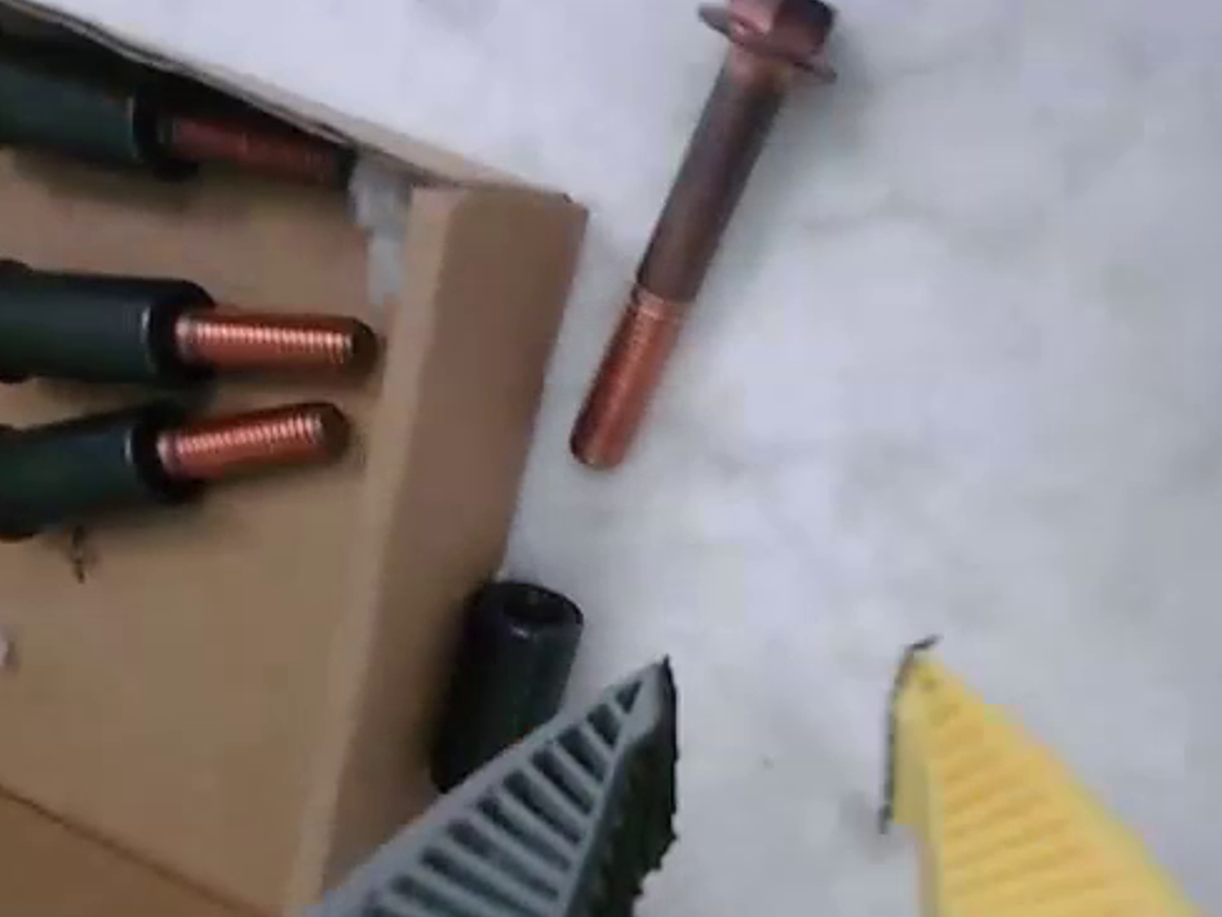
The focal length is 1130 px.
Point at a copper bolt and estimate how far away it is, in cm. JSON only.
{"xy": [301, 434], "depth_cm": 19.9}
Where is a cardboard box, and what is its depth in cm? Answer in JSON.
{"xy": [196, 742], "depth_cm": 23.6}
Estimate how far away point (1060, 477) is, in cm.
17.3
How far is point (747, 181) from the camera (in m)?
0.175
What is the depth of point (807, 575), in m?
0.187
